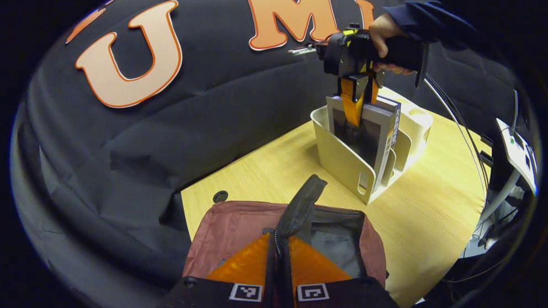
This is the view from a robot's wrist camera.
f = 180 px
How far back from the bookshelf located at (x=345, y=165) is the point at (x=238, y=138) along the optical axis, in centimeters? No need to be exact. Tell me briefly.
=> By about 18 cm.
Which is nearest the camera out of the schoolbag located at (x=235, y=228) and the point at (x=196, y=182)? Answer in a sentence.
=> The closer one is the schoolbag located at (x=235, y=228).
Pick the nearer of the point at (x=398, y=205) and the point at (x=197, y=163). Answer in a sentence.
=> The point at (x=398, y=205) is in front.
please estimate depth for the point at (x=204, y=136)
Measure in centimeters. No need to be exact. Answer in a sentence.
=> It's 52 cm away.
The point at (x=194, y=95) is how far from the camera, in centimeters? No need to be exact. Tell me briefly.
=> Somewhere near 42 cm.
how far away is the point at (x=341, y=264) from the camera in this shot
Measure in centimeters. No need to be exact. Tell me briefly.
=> Approximately 28 cm.
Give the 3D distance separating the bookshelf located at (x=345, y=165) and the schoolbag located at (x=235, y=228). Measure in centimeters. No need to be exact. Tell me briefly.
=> 31 cm or so.
